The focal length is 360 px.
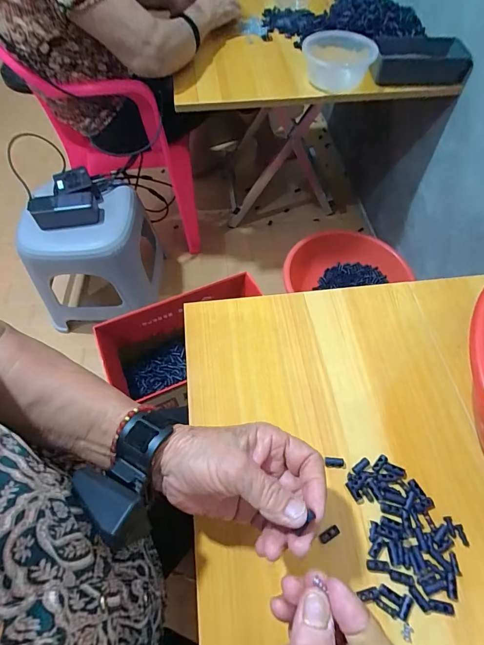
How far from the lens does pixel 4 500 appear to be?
21.3 cm

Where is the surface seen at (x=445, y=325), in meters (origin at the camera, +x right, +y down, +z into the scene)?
(0.253, 0.003, 0.443)

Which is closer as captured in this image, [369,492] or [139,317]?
[369,492]

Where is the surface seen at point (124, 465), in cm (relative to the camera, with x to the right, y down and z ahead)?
(-9.1, 11.1, 27.8)

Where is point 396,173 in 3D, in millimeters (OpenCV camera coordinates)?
(478, -461, 1103)

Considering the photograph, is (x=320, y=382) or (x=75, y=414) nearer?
(x=75, y=414)

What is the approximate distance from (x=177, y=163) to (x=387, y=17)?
1.964 ft

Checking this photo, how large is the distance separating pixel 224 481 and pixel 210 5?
0.948 metres

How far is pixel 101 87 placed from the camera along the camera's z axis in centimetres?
71.7

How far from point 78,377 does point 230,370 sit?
0.538 ft

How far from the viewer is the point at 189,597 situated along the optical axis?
0.726m

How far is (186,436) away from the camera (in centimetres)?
27.8

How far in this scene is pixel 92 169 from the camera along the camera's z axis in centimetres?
103.2

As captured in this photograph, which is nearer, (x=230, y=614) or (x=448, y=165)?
(x=230, y=614)

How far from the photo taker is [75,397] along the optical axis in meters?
0.297

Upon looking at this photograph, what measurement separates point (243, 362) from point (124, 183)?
69.3cm

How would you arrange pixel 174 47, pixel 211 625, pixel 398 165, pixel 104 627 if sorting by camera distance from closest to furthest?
pixel 104 627 < pixel 211 625 < pixel 174 47 < pixel 398 165

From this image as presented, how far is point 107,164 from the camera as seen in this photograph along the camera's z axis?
3.264 feet

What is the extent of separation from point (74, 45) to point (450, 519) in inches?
37.04

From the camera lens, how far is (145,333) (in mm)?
874

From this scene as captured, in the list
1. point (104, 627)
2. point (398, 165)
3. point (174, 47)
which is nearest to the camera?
point (104, 627)

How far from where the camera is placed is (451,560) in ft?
1.039

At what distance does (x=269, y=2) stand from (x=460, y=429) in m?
1.200
